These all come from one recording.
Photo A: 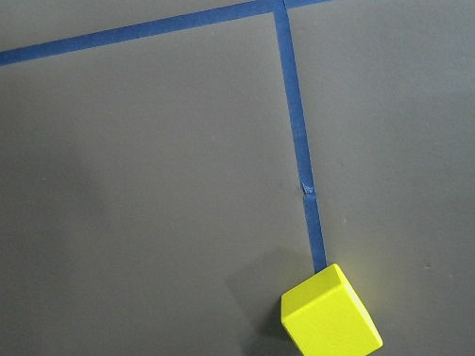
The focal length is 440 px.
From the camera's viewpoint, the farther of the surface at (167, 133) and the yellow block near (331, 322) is the surface at (167, 133).
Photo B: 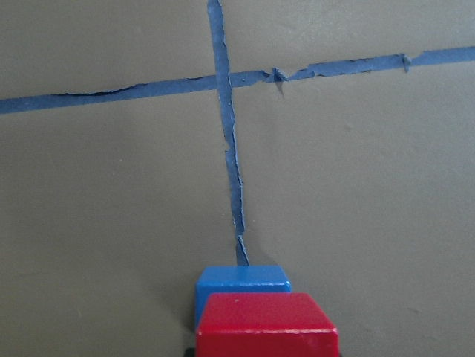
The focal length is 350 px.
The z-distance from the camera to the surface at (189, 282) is 22.8cm.
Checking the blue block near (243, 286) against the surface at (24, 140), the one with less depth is the blue block near (243, 286).
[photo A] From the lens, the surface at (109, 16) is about 32.0cm away.
